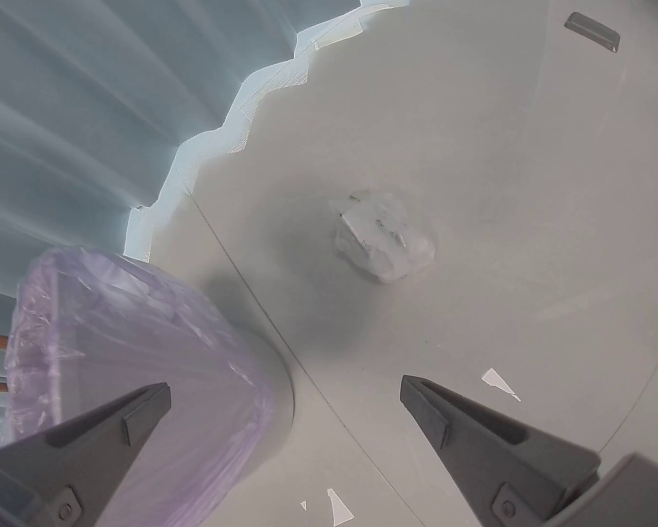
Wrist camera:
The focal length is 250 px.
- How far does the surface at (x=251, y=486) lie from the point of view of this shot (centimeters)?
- Somewhere near 23.6 cm.
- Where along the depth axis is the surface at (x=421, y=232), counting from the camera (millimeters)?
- The camera is 276 mm from the surface at (x=421, y=232).
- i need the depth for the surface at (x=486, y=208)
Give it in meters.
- Depth: 0.256 m.
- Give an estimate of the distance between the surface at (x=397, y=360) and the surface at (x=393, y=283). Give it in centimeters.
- approx 8.0 cm
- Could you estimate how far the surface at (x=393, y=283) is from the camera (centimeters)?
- Somewhere near 27.0 cm.
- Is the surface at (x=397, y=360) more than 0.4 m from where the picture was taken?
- Nope
